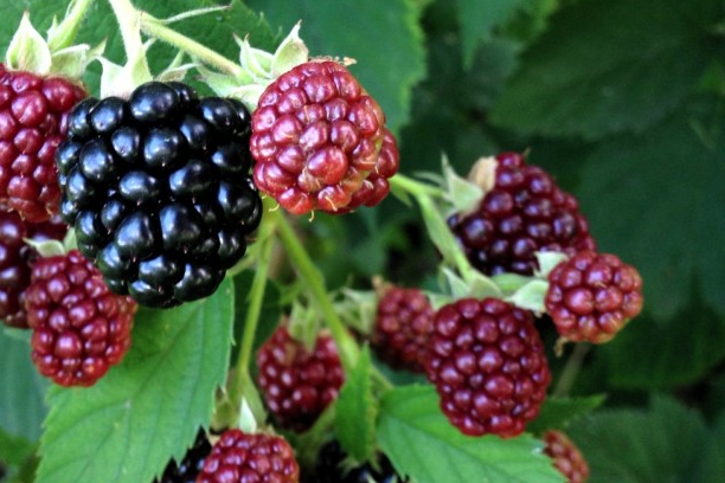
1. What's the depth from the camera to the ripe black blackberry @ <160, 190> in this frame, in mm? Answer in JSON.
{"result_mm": 143}
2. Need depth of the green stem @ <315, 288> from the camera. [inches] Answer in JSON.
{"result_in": 7.6}
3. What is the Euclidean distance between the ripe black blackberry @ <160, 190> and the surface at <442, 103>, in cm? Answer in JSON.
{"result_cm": 18.9}
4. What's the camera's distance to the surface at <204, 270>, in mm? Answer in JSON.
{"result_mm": 144}
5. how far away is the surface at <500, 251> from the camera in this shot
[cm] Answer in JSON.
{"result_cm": 18.6}
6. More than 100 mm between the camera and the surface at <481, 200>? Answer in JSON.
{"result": true}
